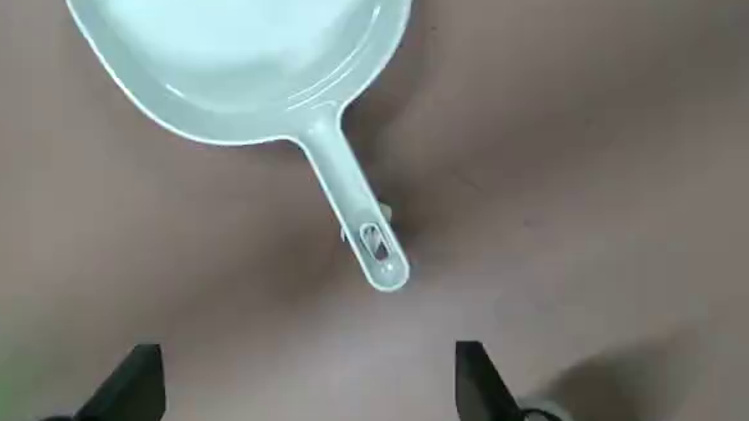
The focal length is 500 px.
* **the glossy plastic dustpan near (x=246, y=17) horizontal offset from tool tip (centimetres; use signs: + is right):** -6
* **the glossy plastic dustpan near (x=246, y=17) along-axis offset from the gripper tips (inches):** 9
